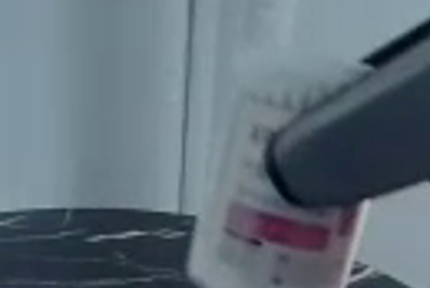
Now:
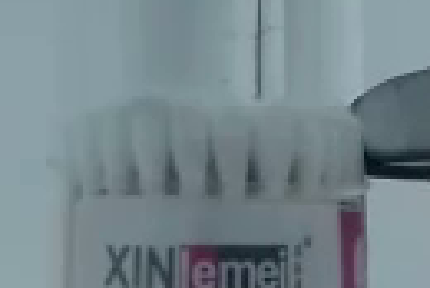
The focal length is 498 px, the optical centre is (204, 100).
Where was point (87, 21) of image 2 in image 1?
out of view
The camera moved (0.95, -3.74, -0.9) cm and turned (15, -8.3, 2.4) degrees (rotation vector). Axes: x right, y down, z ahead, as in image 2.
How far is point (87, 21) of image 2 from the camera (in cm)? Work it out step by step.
Match in image 1: out of view, so can't triangulate
Depth by eye: about 105.0 cm
